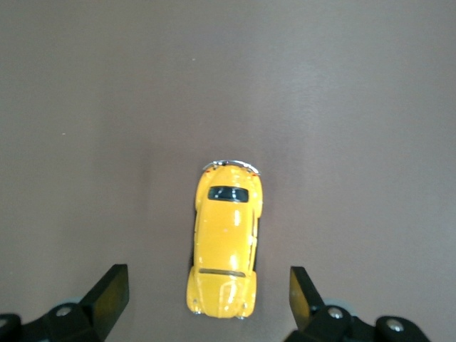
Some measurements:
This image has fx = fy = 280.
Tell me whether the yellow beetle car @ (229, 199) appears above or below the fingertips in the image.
above

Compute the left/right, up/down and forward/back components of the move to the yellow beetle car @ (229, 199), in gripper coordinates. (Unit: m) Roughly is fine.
0.01 m to the right, 0.04 m up, 0.02 m forward

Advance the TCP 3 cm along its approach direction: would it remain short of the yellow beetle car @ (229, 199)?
no

